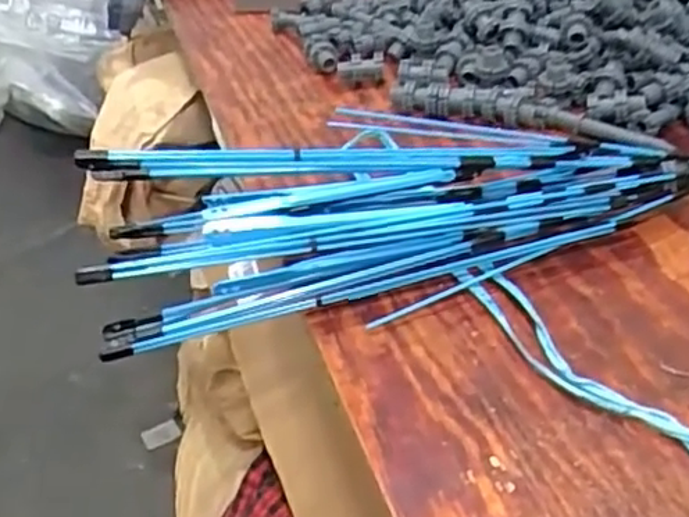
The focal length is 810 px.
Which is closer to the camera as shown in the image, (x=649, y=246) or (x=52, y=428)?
(x=649, y=246)

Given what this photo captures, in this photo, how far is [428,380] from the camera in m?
0.41

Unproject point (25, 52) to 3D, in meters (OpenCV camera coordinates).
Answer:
(-0.885, -0.573, 2.243)

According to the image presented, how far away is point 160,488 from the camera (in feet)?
4.34

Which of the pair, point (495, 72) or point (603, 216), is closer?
point (603, 216)

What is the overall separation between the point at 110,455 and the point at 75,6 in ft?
5.04

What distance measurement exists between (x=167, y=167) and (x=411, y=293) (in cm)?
15.7

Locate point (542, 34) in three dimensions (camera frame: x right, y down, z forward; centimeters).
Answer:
(16.3, -18.5, 66.7)

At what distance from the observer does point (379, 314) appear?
0.45m

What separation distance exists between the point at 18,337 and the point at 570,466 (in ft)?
5.07

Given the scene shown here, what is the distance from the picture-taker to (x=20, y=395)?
1.55 meters

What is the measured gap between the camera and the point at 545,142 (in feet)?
1.57

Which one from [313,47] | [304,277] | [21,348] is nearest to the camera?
[304,277]

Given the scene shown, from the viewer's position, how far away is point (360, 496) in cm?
59.5

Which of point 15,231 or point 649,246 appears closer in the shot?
point 649,246

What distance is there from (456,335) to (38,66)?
6.833 feet

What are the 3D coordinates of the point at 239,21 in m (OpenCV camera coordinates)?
(-0.107, -0.241, 0.824)

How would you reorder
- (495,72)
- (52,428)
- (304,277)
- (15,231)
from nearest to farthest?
(304,277), (495,72), (52,428), (15,231)

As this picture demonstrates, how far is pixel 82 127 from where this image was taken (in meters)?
2.25

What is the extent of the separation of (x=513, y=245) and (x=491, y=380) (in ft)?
0.31

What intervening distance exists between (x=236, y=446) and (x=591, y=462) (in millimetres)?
729

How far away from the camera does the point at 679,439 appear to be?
1.209 ft

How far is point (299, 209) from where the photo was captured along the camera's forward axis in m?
0.46
